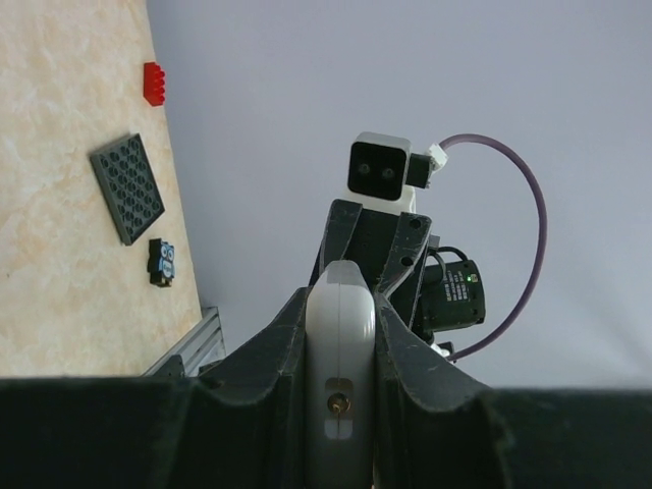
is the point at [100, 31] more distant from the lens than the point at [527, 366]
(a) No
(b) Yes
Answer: (a)
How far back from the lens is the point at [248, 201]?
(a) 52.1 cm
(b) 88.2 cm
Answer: (b)
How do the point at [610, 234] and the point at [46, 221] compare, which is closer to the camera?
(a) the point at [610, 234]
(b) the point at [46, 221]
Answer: (b)
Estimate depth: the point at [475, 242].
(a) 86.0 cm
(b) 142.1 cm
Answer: (a)
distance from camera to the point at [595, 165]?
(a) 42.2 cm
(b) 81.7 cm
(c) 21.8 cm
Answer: (b)
